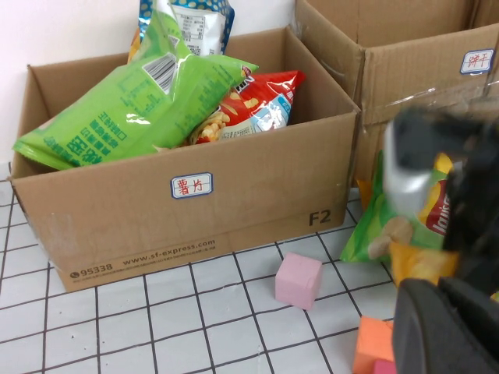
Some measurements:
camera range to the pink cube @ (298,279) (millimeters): 436
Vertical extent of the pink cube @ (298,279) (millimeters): 35
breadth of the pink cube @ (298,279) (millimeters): 42
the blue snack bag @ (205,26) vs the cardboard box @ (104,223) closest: cardboard box
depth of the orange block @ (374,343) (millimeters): 382
